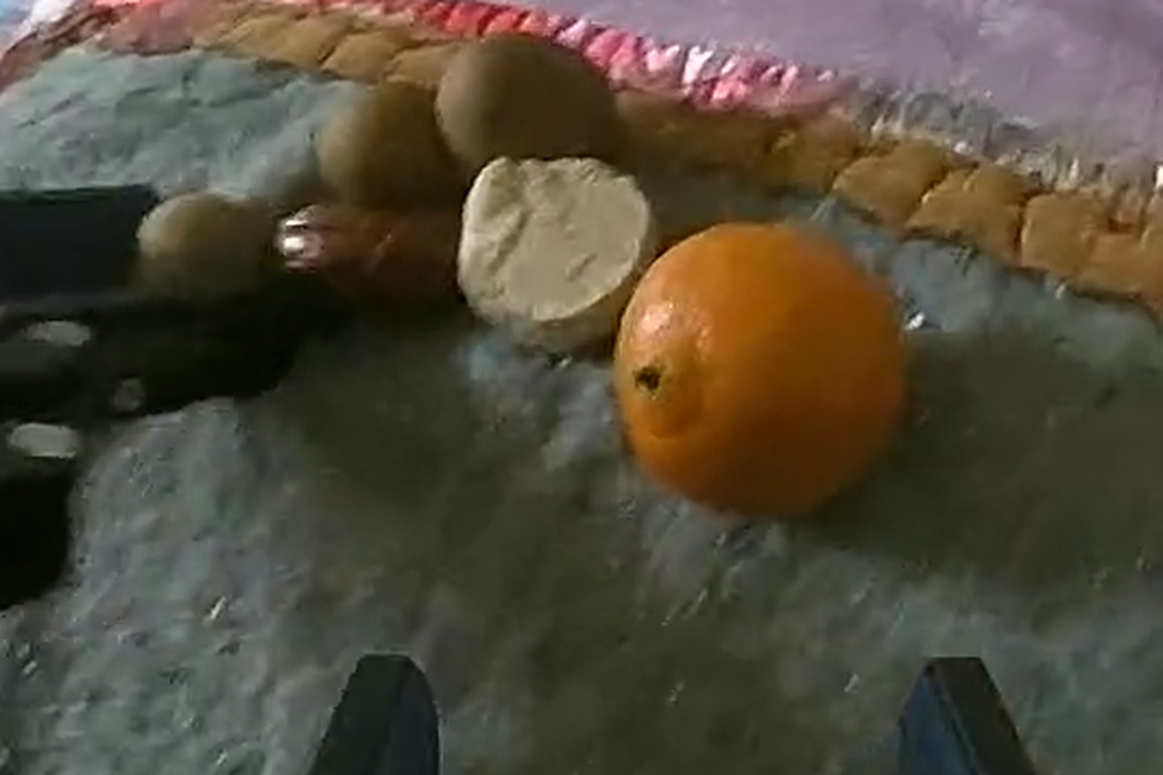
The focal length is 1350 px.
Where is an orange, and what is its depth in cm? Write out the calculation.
Location: (762, 348)
Opposite edges: (759, 223), (759, 516)
Size in the image = 516 − 223 = 293 px
Physical size ≈ 3.4 cm
Depth = focal length × physical size / size in the image = 1350 × 3.4 / 293 = 15.7 cm
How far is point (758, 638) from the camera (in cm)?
15.9
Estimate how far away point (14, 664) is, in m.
0.18
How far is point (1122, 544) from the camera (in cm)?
15.2
